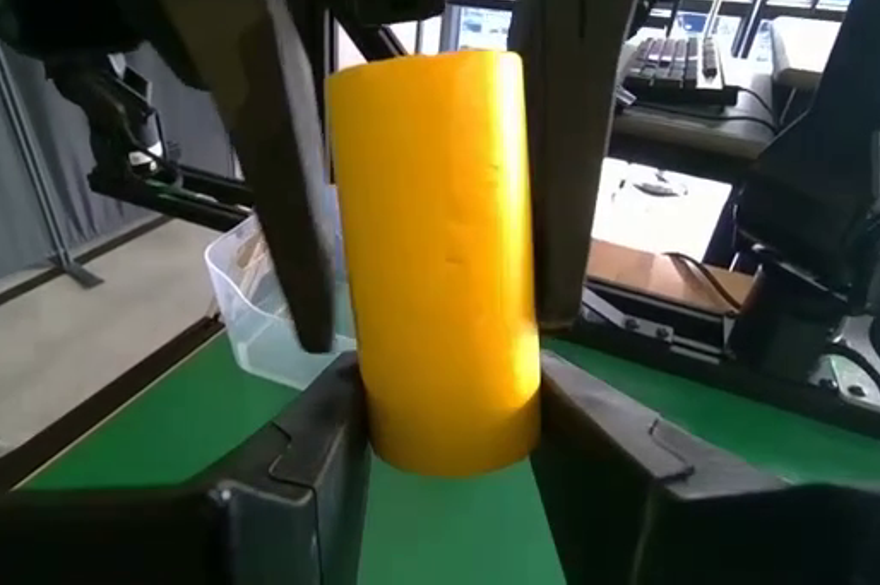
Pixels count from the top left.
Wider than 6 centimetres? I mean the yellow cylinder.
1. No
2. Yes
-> 1. No
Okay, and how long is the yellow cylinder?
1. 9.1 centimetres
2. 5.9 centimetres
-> 2. 5.9 centimetres
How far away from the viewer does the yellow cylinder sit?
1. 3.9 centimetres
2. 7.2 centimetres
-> 2. 7.2 centimetres
